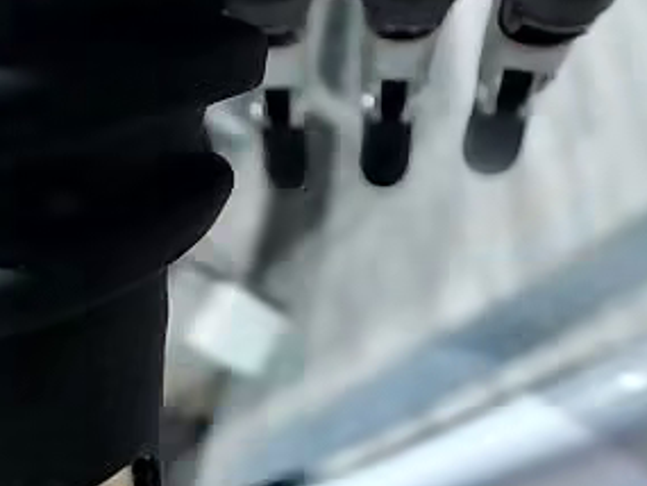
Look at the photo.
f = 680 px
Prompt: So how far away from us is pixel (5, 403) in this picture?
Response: 6.2 cm

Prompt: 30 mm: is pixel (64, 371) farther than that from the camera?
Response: yes

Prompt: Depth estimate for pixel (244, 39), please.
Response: 6.4 cm

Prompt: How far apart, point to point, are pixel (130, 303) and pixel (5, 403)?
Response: 1.5 cm

